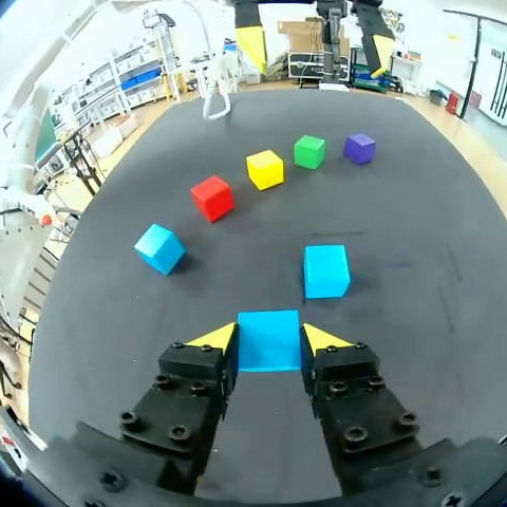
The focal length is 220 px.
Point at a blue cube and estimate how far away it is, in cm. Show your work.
Position in the image: (325, 261)
Edge pixels: (325, 245), (328, 297)
Size in the image = √((328 − 325)² + (297 − 245)²) = 52 px
Real size ≈ 4.0 cm
Depth = focal length × real size / size in the image = 220 × 4.0 / 52 = 16.9 cm
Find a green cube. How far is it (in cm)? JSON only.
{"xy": [308, 148], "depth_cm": 24.7}
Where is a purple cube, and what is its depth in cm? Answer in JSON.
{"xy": [360, 147], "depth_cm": 25.2}
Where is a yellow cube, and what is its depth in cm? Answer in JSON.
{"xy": [264, 166], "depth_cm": 22.6}
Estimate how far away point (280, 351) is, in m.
0.097
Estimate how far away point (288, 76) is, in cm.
287.9
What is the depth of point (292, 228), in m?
0.213
